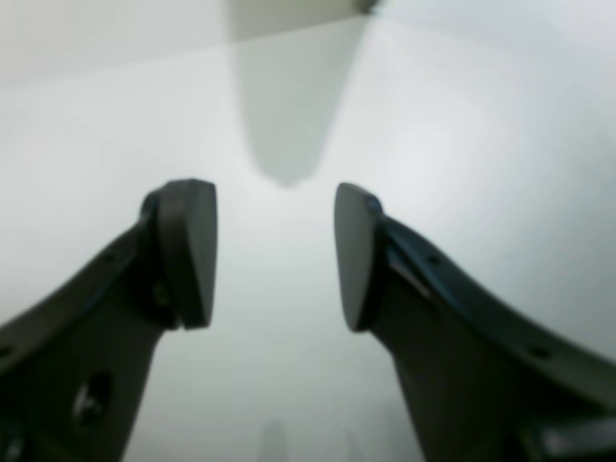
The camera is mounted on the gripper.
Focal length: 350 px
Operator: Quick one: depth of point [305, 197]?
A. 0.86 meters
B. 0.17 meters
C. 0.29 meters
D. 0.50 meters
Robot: C
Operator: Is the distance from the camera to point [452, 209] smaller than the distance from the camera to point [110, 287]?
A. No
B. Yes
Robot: A
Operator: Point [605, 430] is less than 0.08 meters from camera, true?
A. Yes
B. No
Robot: A
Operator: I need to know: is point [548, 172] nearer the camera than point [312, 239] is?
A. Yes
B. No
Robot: B
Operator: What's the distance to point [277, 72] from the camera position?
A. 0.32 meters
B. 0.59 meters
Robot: A
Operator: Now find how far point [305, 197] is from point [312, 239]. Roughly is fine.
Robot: 0.04 meters.
